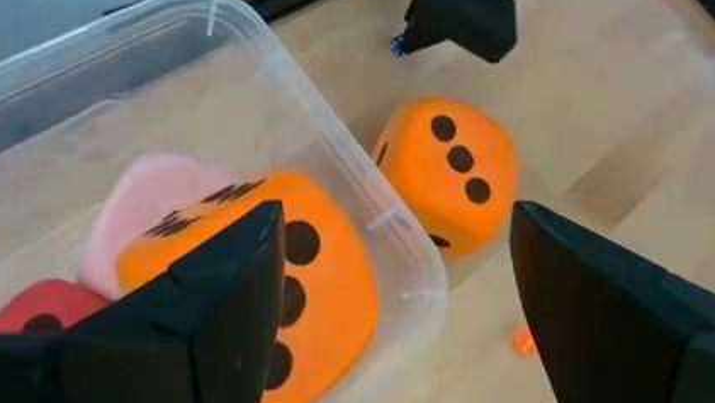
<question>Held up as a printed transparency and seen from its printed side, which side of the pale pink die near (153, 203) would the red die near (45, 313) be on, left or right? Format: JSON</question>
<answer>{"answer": "left"}</answer>
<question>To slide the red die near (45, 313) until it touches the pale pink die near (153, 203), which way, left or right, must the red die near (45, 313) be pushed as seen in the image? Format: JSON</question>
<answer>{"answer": "right"}</answer>
